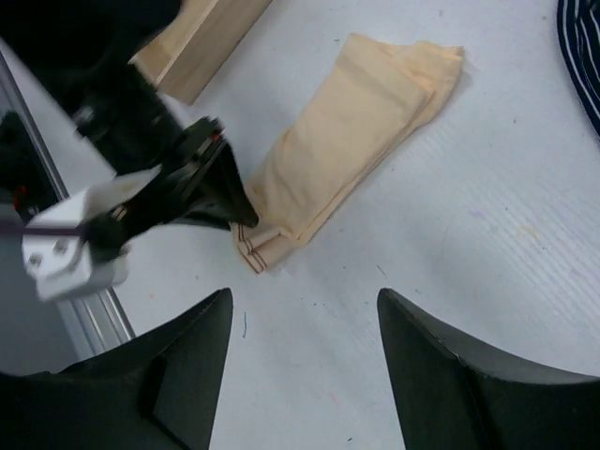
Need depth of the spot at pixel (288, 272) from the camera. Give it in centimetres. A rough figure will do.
34
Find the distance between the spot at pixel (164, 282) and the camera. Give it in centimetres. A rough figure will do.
40
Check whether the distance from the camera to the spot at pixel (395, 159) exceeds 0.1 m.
Yep.
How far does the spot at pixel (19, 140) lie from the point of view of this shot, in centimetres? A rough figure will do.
53
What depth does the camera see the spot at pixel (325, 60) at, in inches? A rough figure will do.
13
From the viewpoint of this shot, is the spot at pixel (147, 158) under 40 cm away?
Yep.
